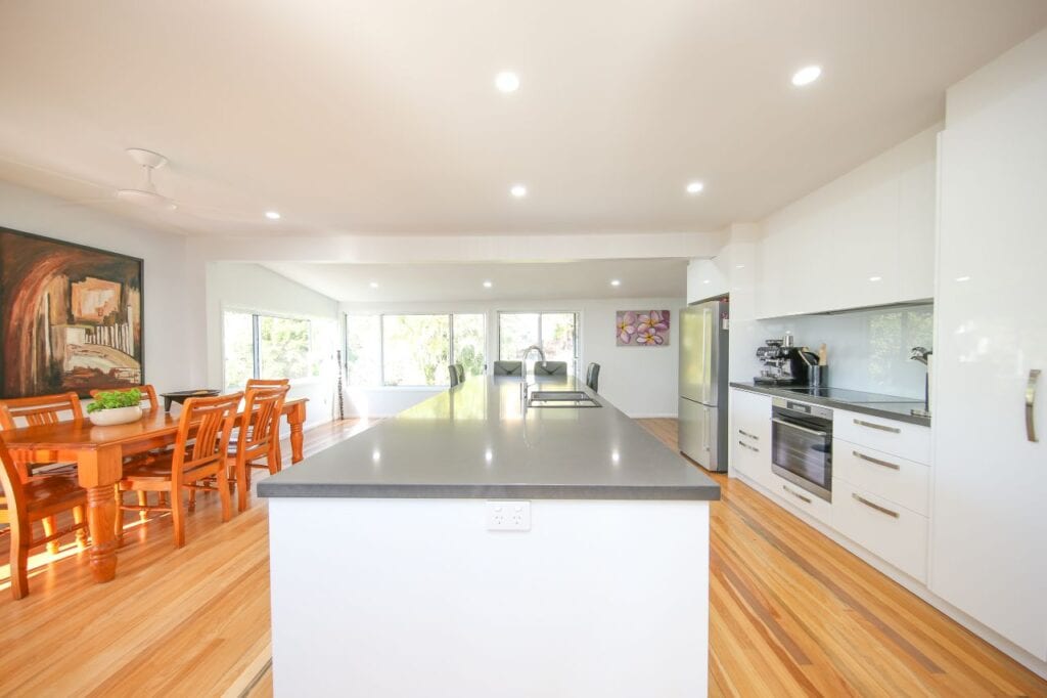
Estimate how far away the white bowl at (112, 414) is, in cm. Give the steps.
Edge pixels: (88, 419), (142, 413)
Actual size ≈ 33.6 cm
Apparent size = √((142 - 88)² + (419 - 413)²) = 54 px
Focal length ≈ 380 px
Depth = focal length × actual size / apparent size = 380 × 33.6 / 54 = 236.4 cm
